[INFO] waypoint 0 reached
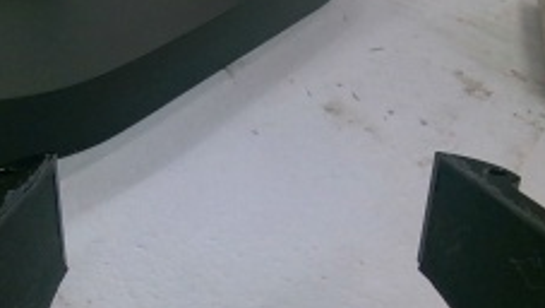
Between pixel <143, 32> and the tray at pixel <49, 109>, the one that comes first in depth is the tray at pixel <49, 109>.
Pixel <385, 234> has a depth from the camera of 7.3 in.
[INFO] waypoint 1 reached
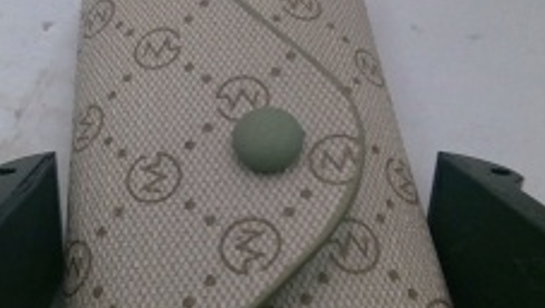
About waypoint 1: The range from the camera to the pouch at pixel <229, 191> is 2.8 in.
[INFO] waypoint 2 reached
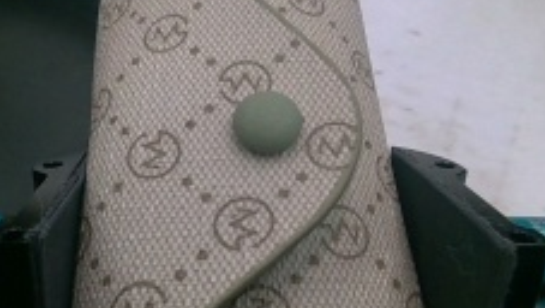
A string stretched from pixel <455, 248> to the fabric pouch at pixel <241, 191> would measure 1.3 in.
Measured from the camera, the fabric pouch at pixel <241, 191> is 2.8 in away.
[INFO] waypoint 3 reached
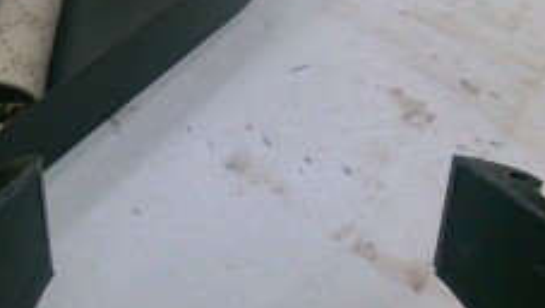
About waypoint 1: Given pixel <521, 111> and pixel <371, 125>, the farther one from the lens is pixel <521, 111>.
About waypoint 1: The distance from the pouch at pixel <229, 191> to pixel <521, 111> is 3.3 in.
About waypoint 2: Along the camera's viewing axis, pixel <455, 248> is 3.1 in out.
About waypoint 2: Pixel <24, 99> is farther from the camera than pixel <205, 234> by 5.0 in.
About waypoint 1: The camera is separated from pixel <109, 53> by 3.5 in.
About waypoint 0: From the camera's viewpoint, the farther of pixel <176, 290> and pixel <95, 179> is pixel <95, 179>.
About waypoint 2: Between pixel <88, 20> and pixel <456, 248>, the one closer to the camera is pixel <456, 248>.
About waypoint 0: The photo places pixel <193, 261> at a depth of 6.3 in.
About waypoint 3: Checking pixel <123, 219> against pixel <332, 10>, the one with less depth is pixel <123, 219>.
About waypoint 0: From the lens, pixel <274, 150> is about 8.1 in away.
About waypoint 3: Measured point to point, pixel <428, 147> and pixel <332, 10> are 3.5 in apart.
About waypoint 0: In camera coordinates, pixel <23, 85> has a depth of 8.0 in.
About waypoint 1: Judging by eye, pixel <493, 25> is 5.5 in from the camera.
